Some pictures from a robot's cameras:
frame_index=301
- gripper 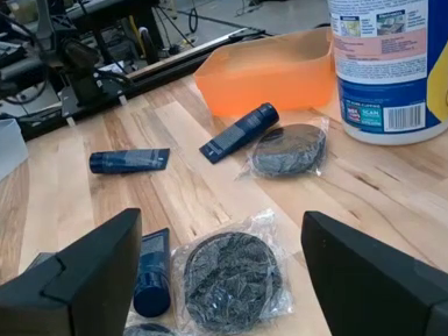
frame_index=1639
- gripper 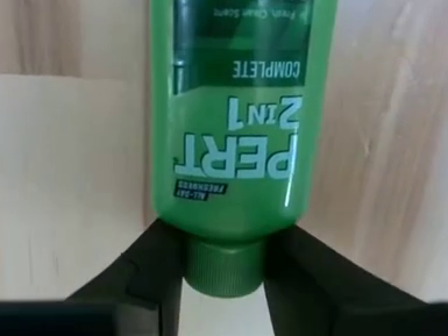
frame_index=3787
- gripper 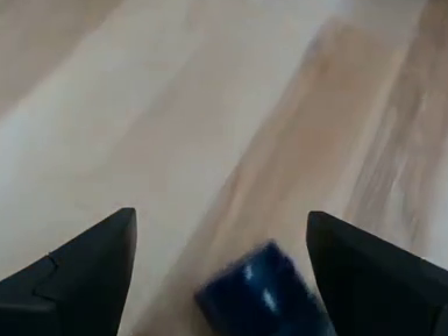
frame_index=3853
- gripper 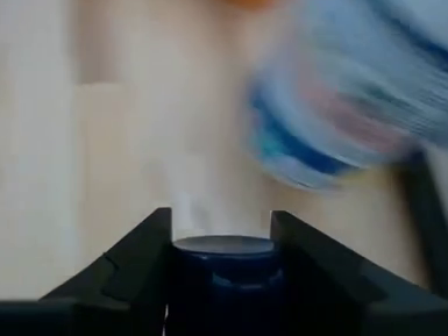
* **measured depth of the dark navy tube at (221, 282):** 81 millimetres
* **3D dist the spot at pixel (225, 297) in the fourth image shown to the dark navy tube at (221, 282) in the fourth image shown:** 3 millimetres
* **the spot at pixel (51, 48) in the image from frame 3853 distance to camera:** 266 millimetres
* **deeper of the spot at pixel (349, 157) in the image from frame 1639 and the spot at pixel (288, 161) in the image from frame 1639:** the spot at pixel (349, 157) in the image from frame 1639
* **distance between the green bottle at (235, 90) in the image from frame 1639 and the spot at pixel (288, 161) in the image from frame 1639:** 18 millimetres
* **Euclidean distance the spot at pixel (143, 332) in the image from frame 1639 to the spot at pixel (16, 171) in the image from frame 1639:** 73 millimetres
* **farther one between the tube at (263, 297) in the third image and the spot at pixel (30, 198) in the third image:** the spot at pixel (30, 198) in the third image
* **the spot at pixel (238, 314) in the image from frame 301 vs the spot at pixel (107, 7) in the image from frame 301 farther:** the spot at pixel (107, 7) in the image from frame 301
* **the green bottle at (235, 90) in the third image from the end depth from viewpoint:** 69 millimetres
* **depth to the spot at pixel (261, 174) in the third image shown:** 157 millimetres
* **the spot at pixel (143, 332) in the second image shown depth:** 50 millimetres
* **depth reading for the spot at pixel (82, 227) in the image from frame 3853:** 238 millimetres
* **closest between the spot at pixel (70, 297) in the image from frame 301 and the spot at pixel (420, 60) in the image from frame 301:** the spot at pixel (70, 297) in the image from frame 301
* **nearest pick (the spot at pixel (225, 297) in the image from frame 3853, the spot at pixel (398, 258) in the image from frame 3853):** the spot at pixel (225, 297) in the image from frame 3853
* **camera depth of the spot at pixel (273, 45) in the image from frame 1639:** 67 millimetres
